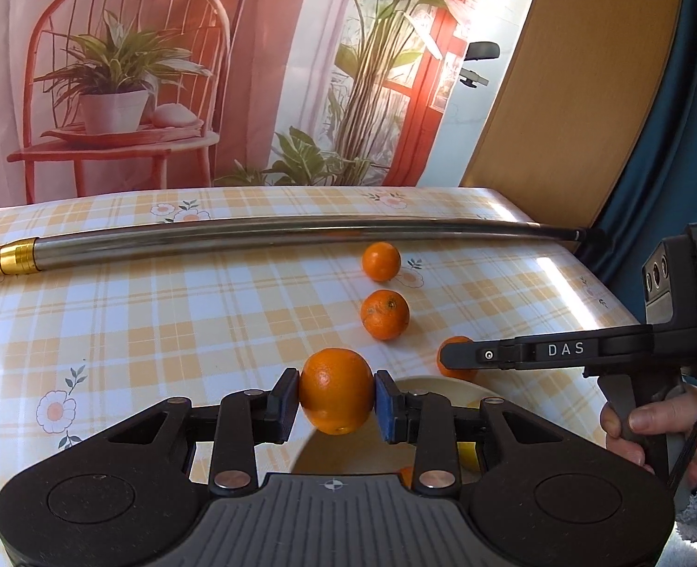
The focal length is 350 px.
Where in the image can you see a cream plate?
(439,386)

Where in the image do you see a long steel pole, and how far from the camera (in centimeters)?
(248, 238), 30.3 centimeters

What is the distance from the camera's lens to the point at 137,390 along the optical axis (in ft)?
0.60

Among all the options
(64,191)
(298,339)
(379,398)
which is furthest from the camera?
(64,191)

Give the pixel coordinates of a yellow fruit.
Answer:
(469, 450)

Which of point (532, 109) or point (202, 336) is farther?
point (532, 109)

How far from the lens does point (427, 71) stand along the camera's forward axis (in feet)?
2.16

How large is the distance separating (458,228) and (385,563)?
0.41 meters

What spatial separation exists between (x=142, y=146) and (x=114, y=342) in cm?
52.7

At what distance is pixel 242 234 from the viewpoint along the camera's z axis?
0.30 metres

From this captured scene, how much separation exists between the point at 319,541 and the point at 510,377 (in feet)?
0.92

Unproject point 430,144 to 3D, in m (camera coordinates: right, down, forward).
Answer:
(0.204, -0.342, 0.793)

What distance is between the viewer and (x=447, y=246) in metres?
0.41

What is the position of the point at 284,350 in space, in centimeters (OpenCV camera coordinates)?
(-4.5, 4.7, 24.1)

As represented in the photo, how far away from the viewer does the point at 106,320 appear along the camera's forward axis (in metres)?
0.21

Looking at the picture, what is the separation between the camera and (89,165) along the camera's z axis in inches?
20.67

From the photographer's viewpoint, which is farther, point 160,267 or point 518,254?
point 518,254

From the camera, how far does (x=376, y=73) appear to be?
2.069ft

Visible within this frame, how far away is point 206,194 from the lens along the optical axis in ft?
1.24

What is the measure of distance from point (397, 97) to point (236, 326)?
64.9 cm
